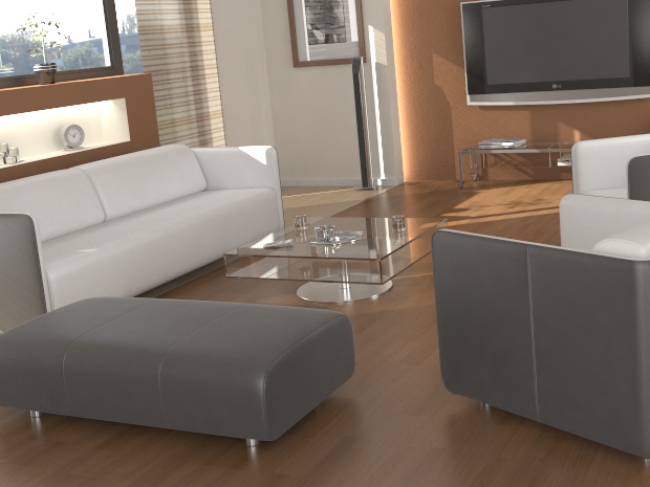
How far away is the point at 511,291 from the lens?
3.06 m

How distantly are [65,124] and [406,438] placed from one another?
4.29 m

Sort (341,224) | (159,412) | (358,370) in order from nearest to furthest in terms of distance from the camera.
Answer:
(159,412)
(358,370)
(341,224)

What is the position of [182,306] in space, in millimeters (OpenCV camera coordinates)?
(-567, 250, 3800)

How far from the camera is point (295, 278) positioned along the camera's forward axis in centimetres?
473

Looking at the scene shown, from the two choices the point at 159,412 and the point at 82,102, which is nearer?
the point at 159,412

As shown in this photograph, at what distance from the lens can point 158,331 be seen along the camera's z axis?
350 centimetres

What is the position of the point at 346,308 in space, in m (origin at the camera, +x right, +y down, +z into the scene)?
(0.11, 0.33, 4.75)

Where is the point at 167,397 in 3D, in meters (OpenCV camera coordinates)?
(-0.54, 0.53, 3.28)

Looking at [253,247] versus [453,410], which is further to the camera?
[253,247]

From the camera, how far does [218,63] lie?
26.1 feet

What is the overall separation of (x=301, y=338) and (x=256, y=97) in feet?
17.9

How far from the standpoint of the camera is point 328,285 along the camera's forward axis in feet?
17.0

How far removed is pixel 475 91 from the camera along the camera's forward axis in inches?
311

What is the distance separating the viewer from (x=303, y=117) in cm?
857

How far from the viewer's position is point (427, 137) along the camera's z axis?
8.30m

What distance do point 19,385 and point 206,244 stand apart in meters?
2.16

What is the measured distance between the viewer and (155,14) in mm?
7174

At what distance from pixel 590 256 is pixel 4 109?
4221 mm

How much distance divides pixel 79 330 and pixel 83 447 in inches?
17.9

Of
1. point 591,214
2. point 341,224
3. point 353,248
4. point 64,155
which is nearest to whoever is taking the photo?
point 591,214

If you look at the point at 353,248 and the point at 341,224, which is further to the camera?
the point at 341,224

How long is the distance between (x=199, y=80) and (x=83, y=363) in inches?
182
